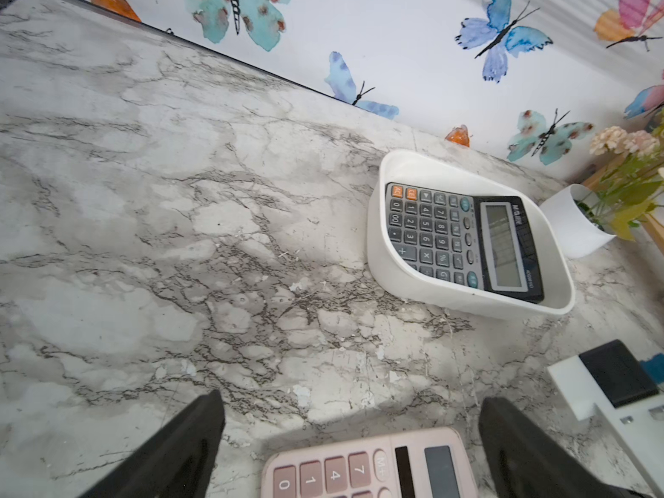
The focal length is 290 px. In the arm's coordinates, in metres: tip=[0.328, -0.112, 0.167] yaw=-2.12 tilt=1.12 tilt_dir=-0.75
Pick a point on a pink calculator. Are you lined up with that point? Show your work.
Pink calculator: at (413, 463)
Going straight down, the gripper lands at: (274, 437)
Gap right in the picture: about 0.103 m
Gap up in the picture: about -0.015 m
Picture right, in the arm's axes = (cos(yaw), sin(yaw)) = (cos(-2.12), sin(-2.12)) = (-0.522, -0.853)
Picture up, in the arm's axes = (-sin(yaw), cos(yaw)) = (0.853, -0.522)
Move = gap right * picture right + gap up * picture up = 0.103 * (-0.522, -0.853) + (-0.015) * (0.853, -0.522) = (-0.067, -0.080) m
New position = tip + move = (0.328, -0.112) + (-0.067, -0.080) = (0.261, -0.192) m
Distance to move = sqrt((-0.067)^2 + (-0.080)^2) = 0.104 m
Lined up (within 0.02 m)? 0.104 >= 0.02, so no
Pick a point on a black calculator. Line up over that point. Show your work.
Black calculator: at (461, 237)
Going straight down, the gripper lands at: (274, 437)
Gap right in the picture: about 0.181 m
Gap up in the picture: about 0.186 m
Picture right, in the arm's axes = (cos(yaw), sin(yaw)) = (cos(-2.12), sin(-2.12)) = (-0.522, -0.853)
Picture up, in the arm's axes = (-sin(yaw), cos(yaw)) = (0.853, -0.522)
Move = gap right * picture right + gap up * picture up = 0.181 * (-0.522, -0.853) + 0.186 * (0.853, -0.522) = (0.064, -0.251) m
New position = tip + move = (0.328, -0.112) + (0.064, -0.251) = (0.392, -0.363) m
Distance to move = sqrt(0.064^2 + (-0.251)^2) = 0.259 m
Lined up before moving (within 0.02 m)? 0.259 >= 0.02, so no
